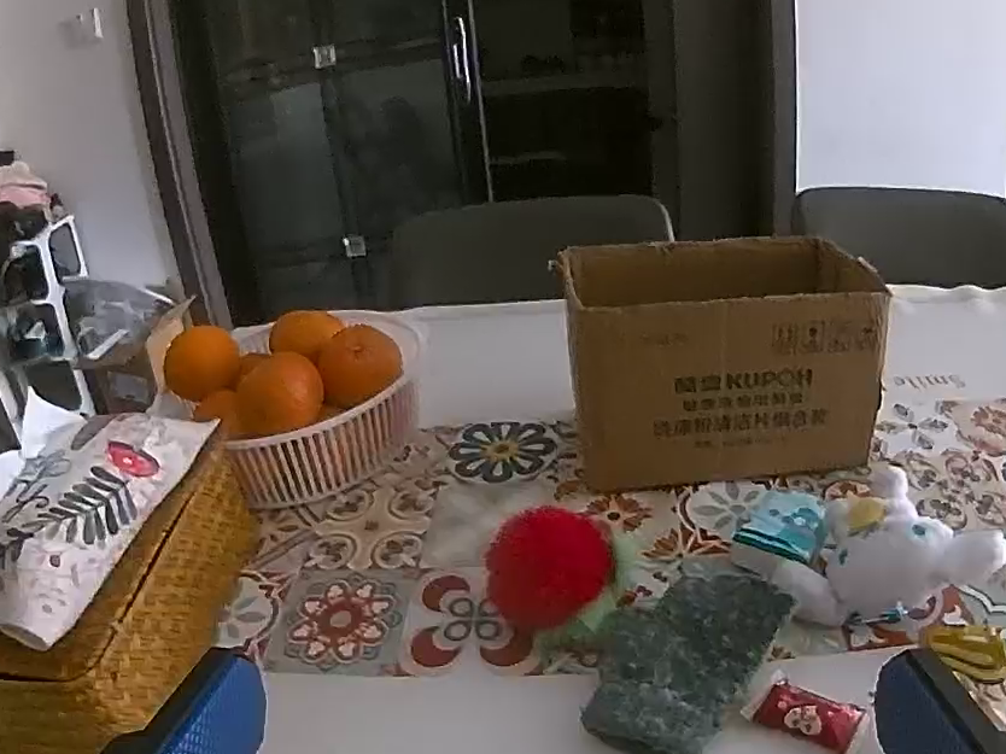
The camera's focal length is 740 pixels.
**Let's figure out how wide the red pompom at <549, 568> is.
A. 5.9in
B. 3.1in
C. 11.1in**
B. 3.1in

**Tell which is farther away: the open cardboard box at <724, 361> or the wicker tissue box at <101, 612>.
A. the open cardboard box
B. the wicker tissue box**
A. the open cardboard box

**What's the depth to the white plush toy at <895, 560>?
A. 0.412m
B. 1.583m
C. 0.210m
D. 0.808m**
A. 0.412m

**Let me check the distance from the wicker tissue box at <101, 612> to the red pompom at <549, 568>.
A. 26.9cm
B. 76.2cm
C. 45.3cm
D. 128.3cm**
A. 26.9cm

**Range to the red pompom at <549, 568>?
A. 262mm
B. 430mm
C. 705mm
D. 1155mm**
B. 430mm

